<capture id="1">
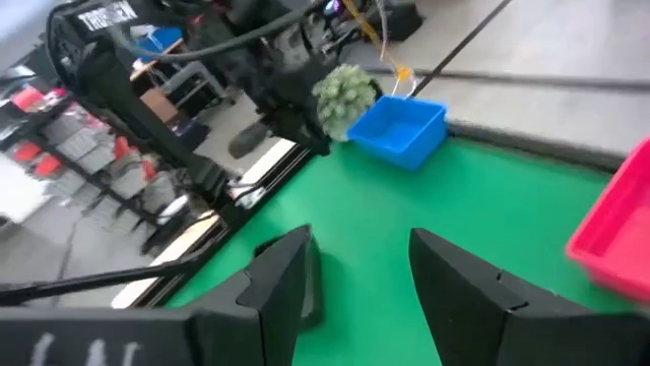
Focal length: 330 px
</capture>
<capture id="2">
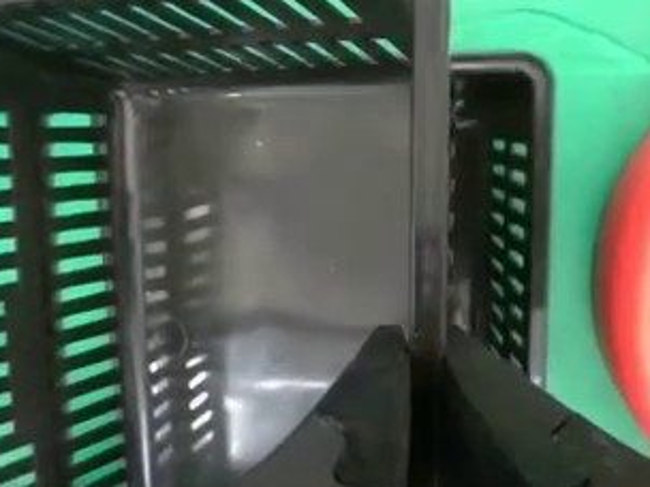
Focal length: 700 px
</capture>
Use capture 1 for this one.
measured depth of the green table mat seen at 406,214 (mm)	498
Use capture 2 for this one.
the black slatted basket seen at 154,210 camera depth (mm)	179
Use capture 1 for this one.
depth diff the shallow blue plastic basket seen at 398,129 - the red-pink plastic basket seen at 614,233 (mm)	300
